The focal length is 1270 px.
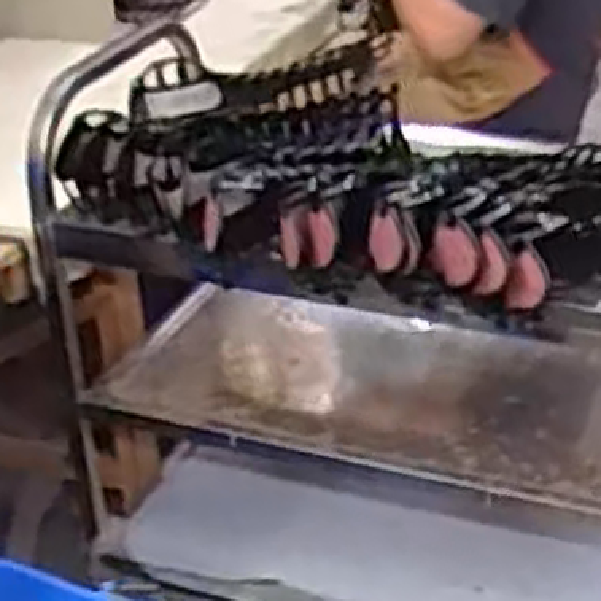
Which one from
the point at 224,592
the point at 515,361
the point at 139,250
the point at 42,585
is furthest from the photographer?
the point at 515,361

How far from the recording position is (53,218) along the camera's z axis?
1.726m

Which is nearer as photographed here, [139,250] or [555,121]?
[139,250]

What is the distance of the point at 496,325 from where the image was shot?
4.655ft

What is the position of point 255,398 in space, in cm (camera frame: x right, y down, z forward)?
(-7.2, 15.7, 203.7)

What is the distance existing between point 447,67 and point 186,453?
834mm

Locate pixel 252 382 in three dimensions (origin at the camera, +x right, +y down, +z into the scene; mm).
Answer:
(-77, 130, 2027)

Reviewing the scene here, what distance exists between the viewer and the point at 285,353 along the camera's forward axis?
77.61 inches

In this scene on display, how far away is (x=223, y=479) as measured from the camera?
2024mm

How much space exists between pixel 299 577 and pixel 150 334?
449 millimetres

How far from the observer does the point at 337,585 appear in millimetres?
1881

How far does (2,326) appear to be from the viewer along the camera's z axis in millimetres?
1937

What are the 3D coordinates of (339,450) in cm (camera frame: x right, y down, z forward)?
(5.2, 20.1, 169.7)

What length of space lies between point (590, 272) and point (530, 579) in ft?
1.761

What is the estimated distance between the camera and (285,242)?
58.08 inches

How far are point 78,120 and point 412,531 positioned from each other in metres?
0.764

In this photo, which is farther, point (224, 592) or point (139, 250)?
point (224, 592)

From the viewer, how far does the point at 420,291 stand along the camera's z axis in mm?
1441

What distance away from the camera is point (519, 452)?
171.7cm

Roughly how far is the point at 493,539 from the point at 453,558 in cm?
6.5

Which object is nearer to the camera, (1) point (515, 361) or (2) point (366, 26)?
(1) point (515, 361)

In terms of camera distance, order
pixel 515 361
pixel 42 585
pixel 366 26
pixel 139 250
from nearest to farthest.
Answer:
pixel 42 585, pixel 139 250, pixel 515 361, pixel 366 26

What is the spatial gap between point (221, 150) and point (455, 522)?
25.94 inches
